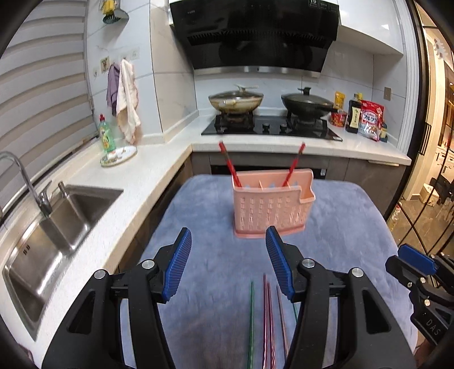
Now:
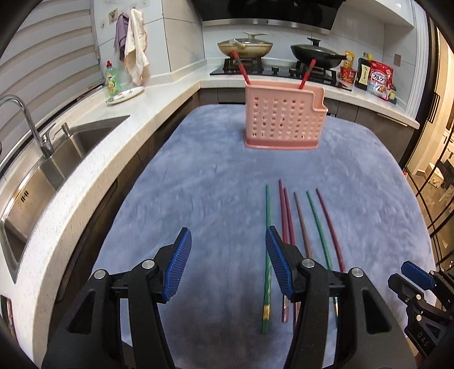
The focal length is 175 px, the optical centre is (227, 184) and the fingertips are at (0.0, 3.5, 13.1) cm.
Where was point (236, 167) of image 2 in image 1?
[226, 261]
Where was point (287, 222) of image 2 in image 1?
[268, 315]
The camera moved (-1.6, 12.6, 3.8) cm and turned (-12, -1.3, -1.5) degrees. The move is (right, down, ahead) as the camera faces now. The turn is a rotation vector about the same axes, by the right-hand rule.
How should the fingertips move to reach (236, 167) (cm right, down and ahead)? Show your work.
In image 1: (226, 261)
Lens distortion: too large to triangulate
Estimated depth ≈ 34.9 cm
Right of the camera = (x − centre x) × depth / focal length = (236 − 227) × 34.9 / 175 = 1.8 cm
Down from the camera = (y − centre y) × depth / focal length = (167 − 184) × 34.9 / 175 = -3.4 cm
From the fingertips = (right, down, depth) − fingertips = (1.8, -3.4, 34.9) − (0.0, 3.5, 13.1) = (1.8, -6.9, 21.8) cm
Between the fingers? no
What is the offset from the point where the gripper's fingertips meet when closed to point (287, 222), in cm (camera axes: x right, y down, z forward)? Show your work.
In image 1: (268, 315)
Lens distortion: too large to triangulate
Estimated depth ≈ 25.8 cm
Right of the camera ≈ 9.4 cm
Down from the camera ≈ 6.0 cm
From the fingertips = (right, down, depth) − fingertips = (9.4, 6.0, 25.8) − (0.0, 3.5, 13.1) = (9.4, 2.5, 12.7) cm
Between the fingers? no
